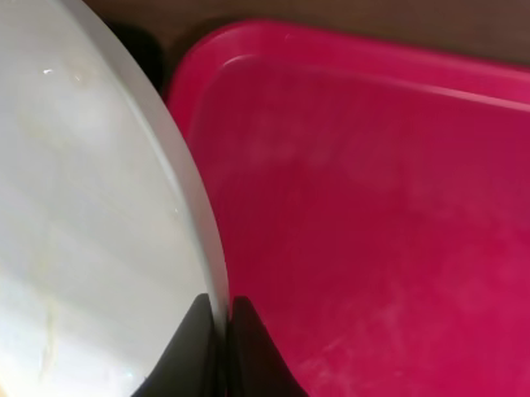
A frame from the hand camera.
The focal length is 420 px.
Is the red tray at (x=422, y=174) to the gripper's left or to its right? right
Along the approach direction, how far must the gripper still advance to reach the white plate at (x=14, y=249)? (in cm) around 4.0 cm
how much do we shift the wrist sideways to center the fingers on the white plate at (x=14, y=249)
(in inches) left by 2.6 in
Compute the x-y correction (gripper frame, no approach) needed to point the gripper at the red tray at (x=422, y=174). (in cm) right by 11.0 cm and down by 3.1 cm
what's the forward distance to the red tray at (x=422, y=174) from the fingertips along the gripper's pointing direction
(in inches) around 5.3 in
